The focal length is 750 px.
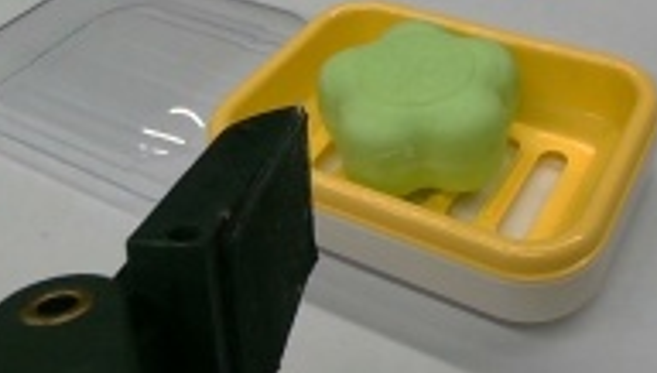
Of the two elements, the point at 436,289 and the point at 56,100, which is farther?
the point at 56,100

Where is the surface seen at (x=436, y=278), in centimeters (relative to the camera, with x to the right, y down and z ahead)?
(3.1, 2.6, 20.8)

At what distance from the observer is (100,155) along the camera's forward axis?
0.979 feet

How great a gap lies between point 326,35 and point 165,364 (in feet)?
0.700

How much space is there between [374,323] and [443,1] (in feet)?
0.569

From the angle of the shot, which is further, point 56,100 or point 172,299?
point 56,100

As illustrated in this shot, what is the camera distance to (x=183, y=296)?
72 millimetres

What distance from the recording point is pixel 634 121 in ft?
0.691

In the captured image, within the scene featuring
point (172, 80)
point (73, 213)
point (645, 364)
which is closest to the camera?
point (645, 364)

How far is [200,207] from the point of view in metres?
0.077

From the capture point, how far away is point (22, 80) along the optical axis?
1.126 ft

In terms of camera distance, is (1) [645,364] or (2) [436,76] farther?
(2) [436,76]

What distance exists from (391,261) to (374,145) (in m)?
0.034

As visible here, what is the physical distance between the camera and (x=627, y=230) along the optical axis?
22.8 cm

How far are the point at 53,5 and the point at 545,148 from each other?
0.258 metres

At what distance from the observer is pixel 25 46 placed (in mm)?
362

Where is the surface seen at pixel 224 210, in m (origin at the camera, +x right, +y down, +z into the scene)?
(-0.010, 0.002, 0.076)

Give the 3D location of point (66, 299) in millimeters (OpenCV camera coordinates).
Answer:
(-23, 10, 73)

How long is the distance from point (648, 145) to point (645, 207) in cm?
3.1

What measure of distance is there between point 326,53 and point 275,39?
6.5 centimetres

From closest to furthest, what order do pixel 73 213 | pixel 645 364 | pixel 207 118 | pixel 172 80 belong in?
1. pixel 645 364
2. pixel 73 213
3. pixel 207 118
4. pixel 172 80

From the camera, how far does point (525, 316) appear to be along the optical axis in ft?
0.652

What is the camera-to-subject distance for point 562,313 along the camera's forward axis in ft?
0.652
